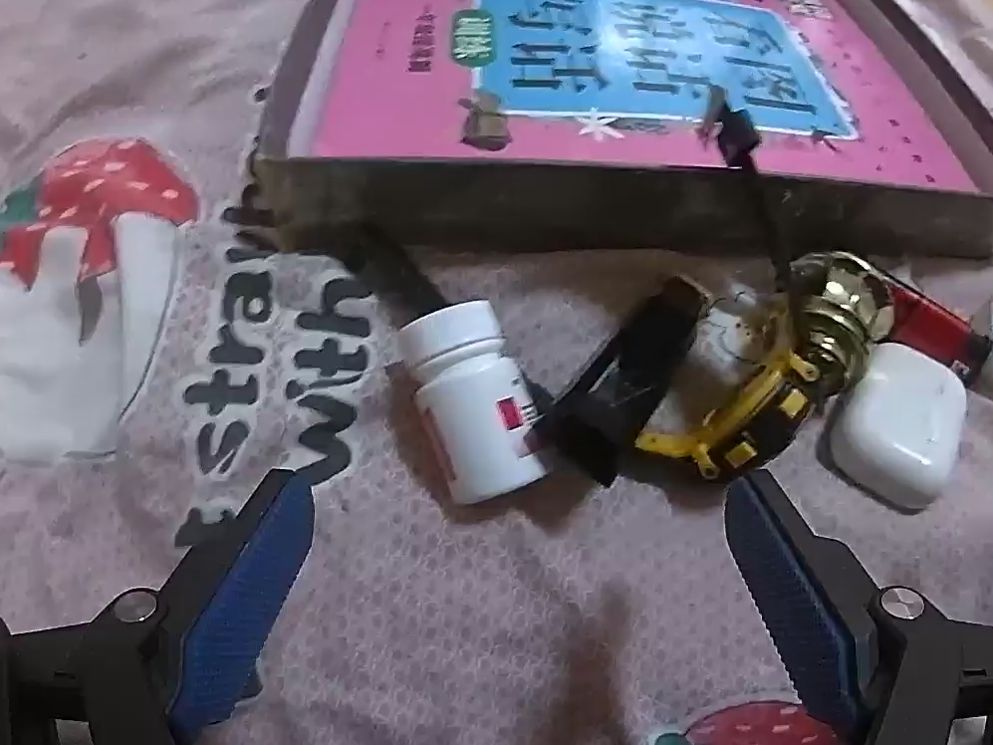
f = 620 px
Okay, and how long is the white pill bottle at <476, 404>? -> Around 4.7 cm
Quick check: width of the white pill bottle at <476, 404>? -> Around 2.7 cm
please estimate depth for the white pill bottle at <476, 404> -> Around 14.4 cm
